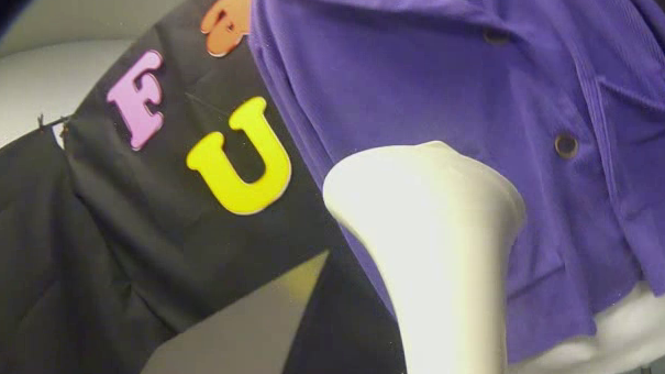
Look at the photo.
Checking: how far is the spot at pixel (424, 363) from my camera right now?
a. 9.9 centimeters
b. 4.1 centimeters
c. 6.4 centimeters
a
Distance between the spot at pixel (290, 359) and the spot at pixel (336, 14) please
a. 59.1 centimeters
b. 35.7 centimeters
b
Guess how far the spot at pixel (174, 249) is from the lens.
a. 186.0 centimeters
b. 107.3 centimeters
b
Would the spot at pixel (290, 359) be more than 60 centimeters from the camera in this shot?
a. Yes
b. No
b
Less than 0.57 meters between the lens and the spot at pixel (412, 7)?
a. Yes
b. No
a
